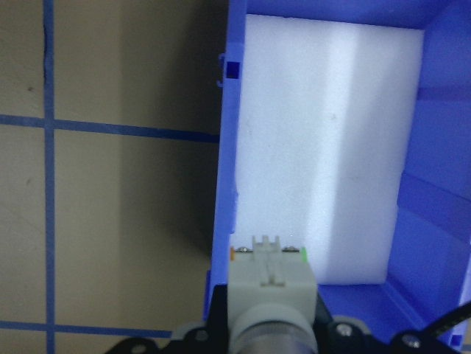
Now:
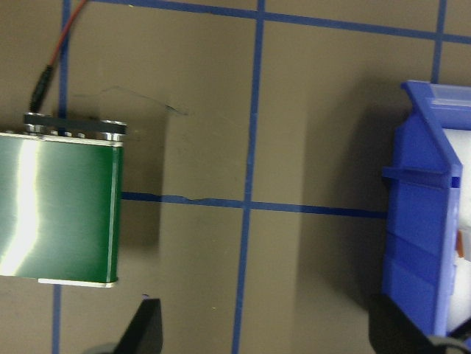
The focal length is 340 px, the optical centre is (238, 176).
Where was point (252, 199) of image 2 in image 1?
[56, 117]
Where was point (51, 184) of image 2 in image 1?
out of view
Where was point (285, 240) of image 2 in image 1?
[104, 170]
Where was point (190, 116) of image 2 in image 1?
out of view
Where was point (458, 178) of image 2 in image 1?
[238, 65]
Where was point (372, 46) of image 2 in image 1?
out of view
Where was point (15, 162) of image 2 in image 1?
out of view
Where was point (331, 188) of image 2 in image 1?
[158, 103]
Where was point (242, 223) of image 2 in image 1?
[45, 147]
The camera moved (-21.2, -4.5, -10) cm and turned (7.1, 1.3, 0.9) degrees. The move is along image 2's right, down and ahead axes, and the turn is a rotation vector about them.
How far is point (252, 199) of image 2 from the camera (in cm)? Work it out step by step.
Match in image 1: (56, 117)
Lens distortion: small
Without the rotation = (56, 117) rotated by (-7.1, -1.3, -0.9) degrees = (48, 162)
Parallax in x = 48 - 252 = -204 px
Pixels from centre = 48 - 238 = -190 px
Depth = (focal length * move right - pixels from centre * move ahead) / parallax = (340 * (-21.2) - (-190) * (-10)) / (-204) = (-7208 - 1900) / (-204) = -9108 / (-204) = 44.6 cm
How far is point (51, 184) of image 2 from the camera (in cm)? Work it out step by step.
Match in image 1: out of view, so can't triangulate
Depth ≈ 36.3 cm
